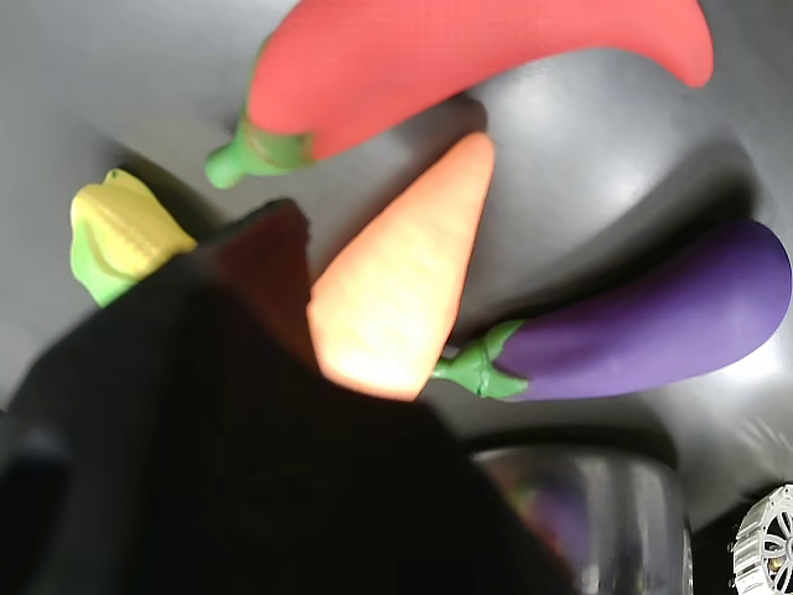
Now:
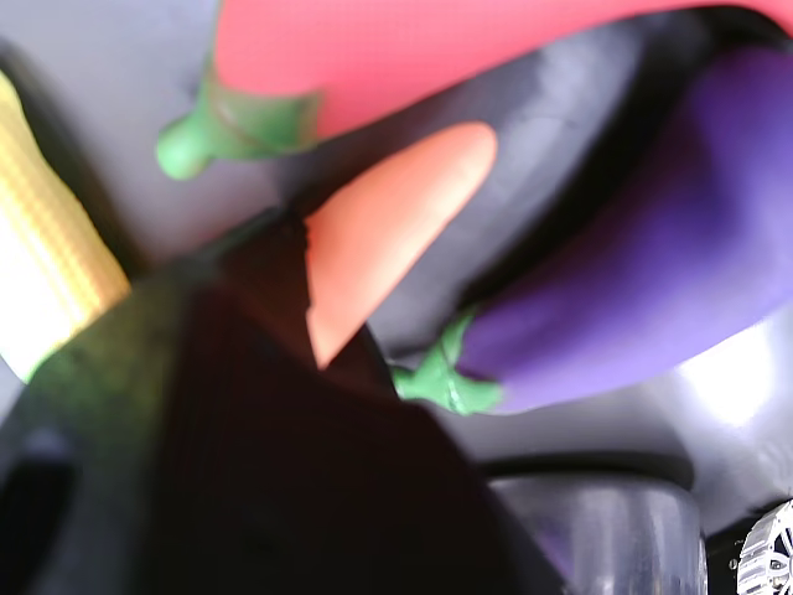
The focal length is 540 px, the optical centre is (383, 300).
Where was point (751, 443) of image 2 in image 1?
[731, 420]
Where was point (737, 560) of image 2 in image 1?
[734, 543]
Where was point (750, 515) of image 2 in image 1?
[746, 500]
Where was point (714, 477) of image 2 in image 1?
[700, 456]
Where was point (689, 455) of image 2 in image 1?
[669, 434]
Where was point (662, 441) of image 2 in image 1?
[641, 413]
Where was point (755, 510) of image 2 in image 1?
[750, 495]
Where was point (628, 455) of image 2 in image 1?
[611, 425]
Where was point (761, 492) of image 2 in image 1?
[752, 477]
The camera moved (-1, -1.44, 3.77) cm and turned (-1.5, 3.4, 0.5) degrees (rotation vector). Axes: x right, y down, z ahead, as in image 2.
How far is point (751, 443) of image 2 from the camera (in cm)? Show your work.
Match in image 1: (731, 420)
Lens distortion: too large to triangulate
Estimated depth ≈ 20.3 cm
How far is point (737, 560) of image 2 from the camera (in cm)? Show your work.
Match in image 1: (734, 543)
Lens distortion: too large to triangulate
Estimated depth ≈ 28.0 cm
